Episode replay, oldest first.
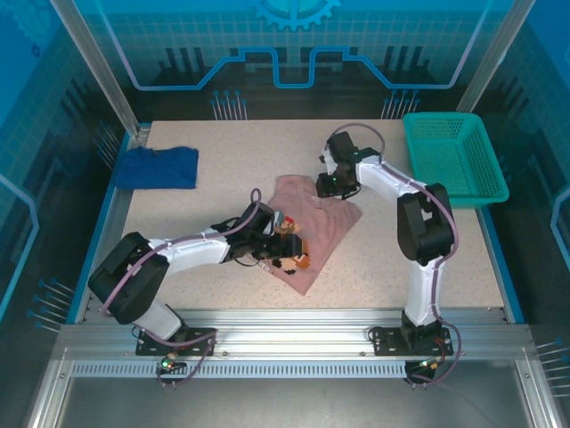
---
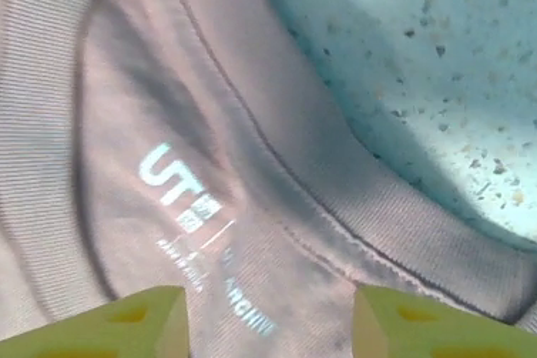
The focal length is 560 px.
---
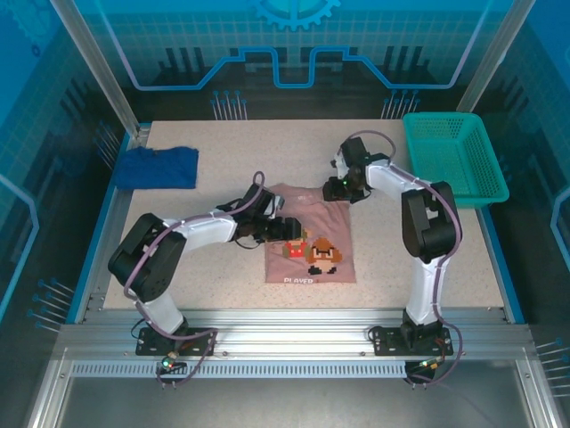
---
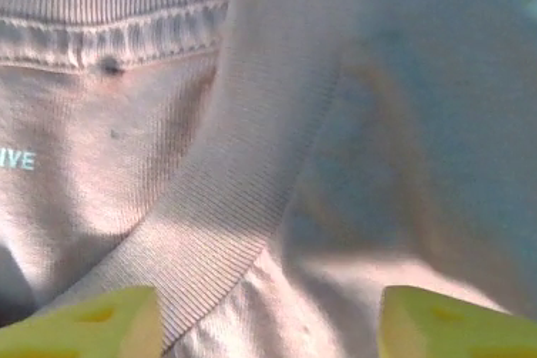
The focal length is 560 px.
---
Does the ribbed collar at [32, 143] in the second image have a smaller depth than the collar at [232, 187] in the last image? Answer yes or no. no
